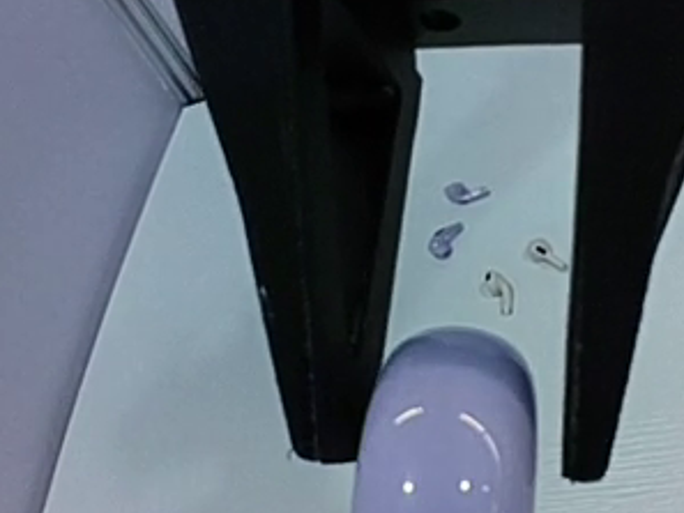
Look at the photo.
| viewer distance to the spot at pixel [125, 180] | 32 in |
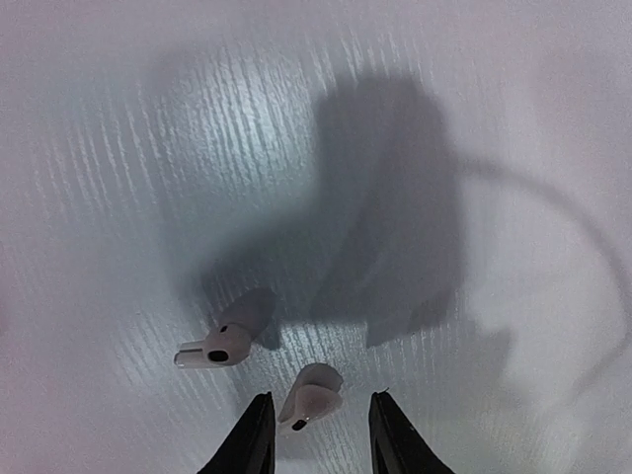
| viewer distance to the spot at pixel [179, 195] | 4 in |
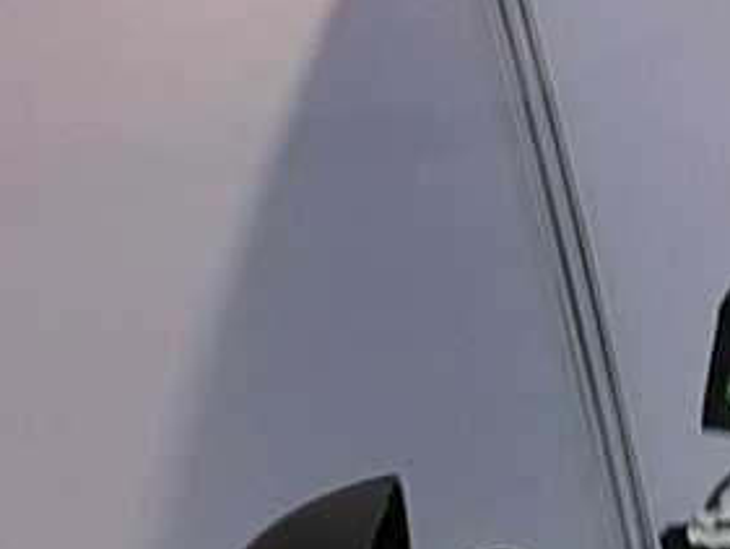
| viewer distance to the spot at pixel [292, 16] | 27 in |
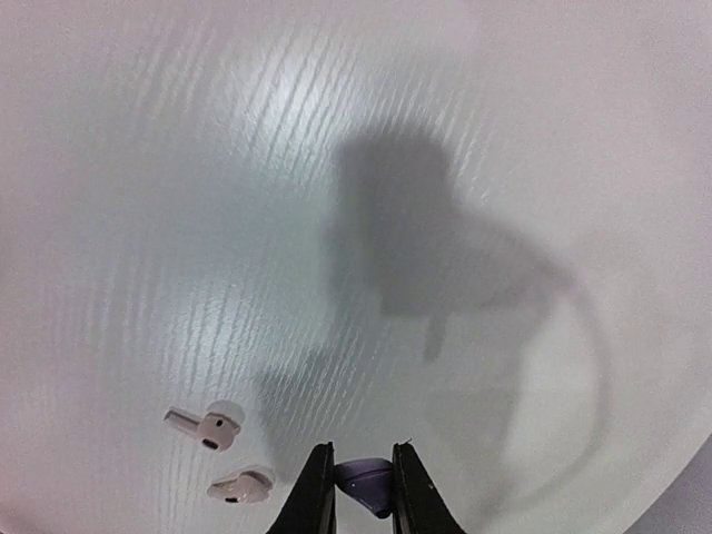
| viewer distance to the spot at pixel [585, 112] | 5 in |
